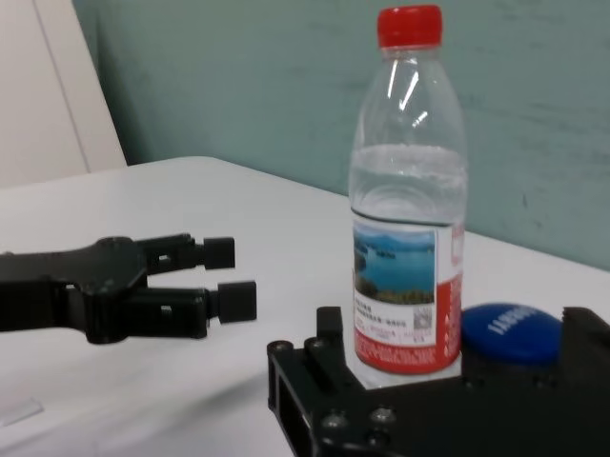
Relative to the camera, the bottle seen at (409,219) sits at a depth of 11 inches.
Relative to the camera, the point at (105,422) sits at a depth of 14 inches.
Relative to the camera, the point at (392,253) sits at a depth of 12 inches.
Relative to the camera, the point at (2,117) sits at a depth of 41 inches.
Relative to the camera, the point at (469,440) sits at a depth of 4 inches.
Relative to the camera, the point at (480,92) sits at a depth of 23 inches.
